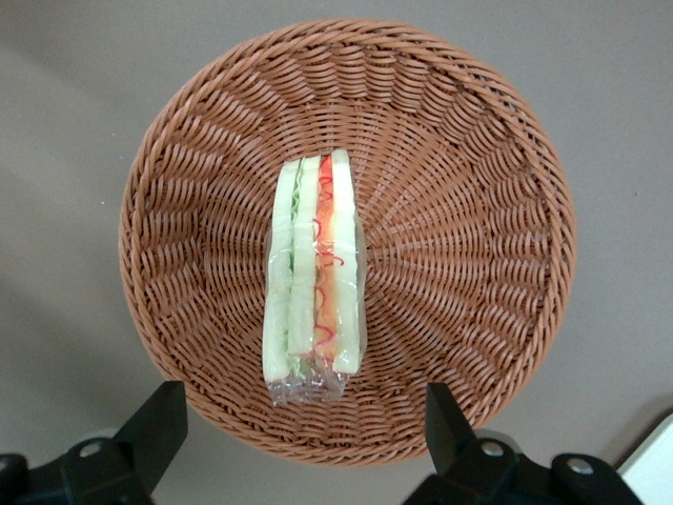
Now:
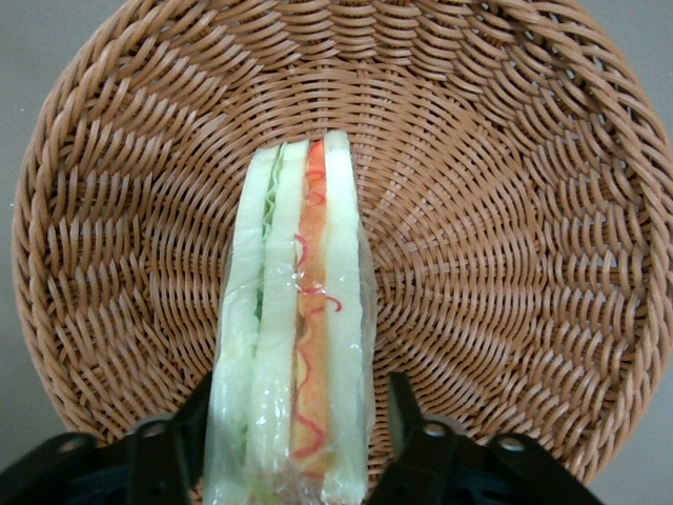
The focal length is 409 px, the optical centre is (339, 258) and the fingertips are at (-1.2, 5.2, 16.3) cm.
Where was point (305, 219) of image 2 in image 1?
[320, 208]
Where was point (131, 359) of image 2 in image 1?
[192, 313]
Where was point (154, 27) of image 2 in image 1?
[220, 84]
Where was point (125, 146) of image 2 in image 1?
[193, 160]
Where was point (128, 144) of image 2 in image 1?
[195, 159]
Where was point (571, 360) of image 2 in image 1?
[508, 310]
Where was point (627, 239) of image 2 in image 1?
[538, 222]
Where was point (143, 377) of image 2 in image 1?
[200, 326]
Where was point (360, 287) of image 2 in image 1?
[355, 251]
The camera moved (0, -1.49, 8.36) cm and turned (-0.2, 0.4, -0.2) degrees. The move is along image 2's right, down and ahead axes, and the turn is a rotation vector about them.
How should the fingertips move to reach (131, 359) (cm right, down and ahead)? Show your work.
Match in image 1: (192, 313)
Lens distortion: small
Without the rotation = (192, 313) rotated by (0.2, -0.4, 0.2) degrees = (189, 311)
Parallax in x = 189 - 131 = 58 px
Pixels from centre = 189 - 339 = -150 px
Depth = (focal length * move right - pixels from centre * move ahead) / parallax = (409 * 0 - (-150) * 8.36) / 58 = (0 - (-1254)) / 58 = 1254 / 58 = 21.6 cm
Right of the camera = (x - centre x) * depth / focal length = (131 - 339) * 21.6 / 409 = -11.0 cm
Down from the camera = (y - centre y) * depth / focal length = (359 - 258) * 21.6 / 409 = 5.3 cm
Offset = (right, down, depth) - fingertips = (-11.0, 5.3, 21.6) - (-1.2, 5.2, 16.3) = (-9.8, 0.1, 5.3) cm
Would the fingertips close on that exact spot? no
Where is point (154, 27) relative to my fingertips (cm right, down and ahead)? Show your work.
Match in image 1: (220, 84)
Lens distortion: small
Without the rotation = (220, 84) rotated by (0.2, -0.4, 0.2) degrees = (217, 82)
Parallax in x = 217 - 154 = 63 px
Pixels from centre = 217 - 339 = -122 px
Depth = (focal length * move right - pixels from centre * move ahead) / parallax = (409 * 0 - (-122) * 8.36) / 63 = (0 - (-1019.92)) / 63 = 1019.92 / 63 = 16.2 cm
Right of the camera = (x - centre x) * depth / focal length = (154 - 339) * 16.2 / 409 = -7.3 cm
Down from the camera = (y - centre y) * depth / focal length = (27 - 258) * 16.2 / 409 = -9.1 cm
Offset = (right, down, depth) - fingertips = (-7.3, -9.1, 16.2) - (-1.2, 5.2, 16.3) = (-6.1, -14.3, -0.1) cm
Would the fingertips close on that exact spot? no
